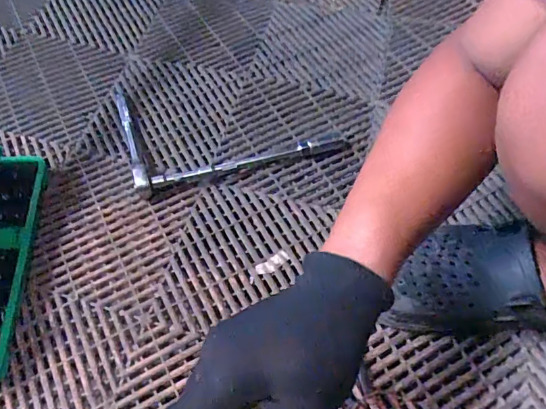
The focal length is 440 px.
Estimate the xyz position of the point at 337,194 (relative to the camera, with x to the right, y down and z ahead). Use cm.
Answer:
(8.3, -1.3, 58.2)

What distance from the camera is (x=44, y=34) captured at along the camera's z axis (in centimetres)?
72.4

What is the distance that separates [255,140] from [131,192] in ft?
0.62

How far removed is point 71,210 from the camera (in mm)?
557

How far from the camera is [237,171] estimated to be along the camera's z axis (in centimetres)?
59.1

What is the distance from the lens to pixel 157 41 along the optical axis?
2.399 feet

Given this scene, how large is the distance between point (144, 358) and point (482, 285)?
35.6 centimetres

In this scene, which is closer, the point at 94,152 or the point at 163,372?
the point at 163,372

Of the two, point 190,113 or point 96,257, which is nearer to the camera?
point 96,257

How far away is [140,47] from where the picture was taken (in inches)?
28.53

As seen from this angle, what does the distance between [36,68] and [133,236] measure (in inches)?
14.32

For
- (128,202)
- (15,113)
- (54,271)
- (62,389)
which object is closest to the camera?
(62,389)

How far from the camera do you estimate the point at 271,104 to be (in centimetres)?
65.3

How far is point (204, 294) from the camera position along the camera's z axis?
1.663 feet

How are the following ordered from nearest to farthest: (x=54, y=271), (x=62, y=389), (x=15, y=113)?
1. (x=62, y=389)
2. (x=54, y=271)
3. (x=15, y=113)

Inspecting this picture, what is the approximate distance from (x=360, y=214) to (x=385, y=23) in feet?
1.90

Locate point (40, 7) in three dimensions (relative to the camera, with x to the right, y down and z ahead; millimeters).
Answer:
(-410, -349, 743)

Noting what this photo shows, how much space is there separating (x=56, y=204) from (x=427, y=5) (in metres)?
0.70

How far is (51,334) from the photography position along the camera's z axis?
0.48 meters

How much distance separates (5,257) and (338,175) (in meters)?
0.43

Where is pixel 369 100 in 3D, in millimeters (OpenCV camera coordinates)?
(143, -155, 671)

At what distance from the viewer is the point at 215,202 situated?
577 mm

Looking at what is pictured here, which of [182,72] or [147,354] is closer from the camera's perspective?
[147,354]
